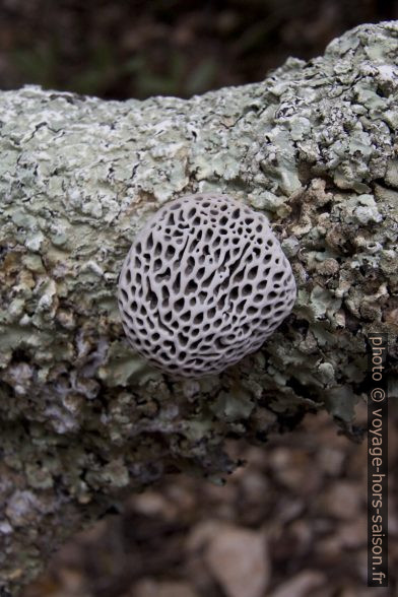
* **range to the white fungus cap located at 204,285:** 25 cm
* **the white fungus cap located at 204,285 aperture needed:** 4 cm
